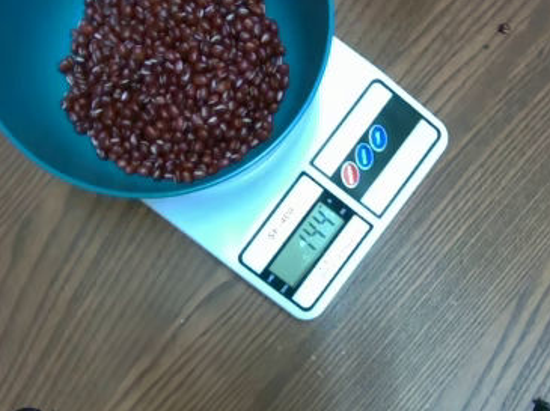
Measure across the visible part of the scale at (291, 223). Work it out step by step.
Actual span ≈ 15.2 cm
Edge pixels: (227, 266), (377, 69)
Apparent span = √((377 − 227)² + (266 − 69)²) = 248 px
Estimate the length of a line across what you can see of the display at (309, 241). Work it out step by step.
Actual span ≈ 5.3 cm
Edge pixels: (281, 279), (332, 211)
Apparent span = √((332 − 281)² + (279 − 211)²) = 85 px
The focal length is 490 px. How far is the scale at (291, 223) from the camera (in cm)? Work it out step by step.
Distance from the camera = focal length × actual span / apparent span = 490 × 15.2 / 248 = 30.0 cm
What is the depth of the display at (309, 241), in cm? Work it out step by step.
Distance from the camera = focal length × actual span / apparent span = 490 × 5.3 / 85 = 30.6 cm
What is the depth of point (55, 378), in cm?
31.3
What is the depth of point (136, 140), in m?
0.27
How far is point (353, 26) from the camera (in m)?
0.32
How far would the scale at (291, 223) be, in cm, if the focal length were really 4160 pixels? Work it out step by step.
Distance from the camera = focal length × actual span / apparent span = 4160 × 15.2 / 248 = 255.0 cm
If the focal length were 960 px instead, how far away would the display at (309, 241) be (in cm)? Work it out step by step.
Distance from the camera = focal length × actual span / apparent span = 960 × 5.3 / 85 = 59.9 cm
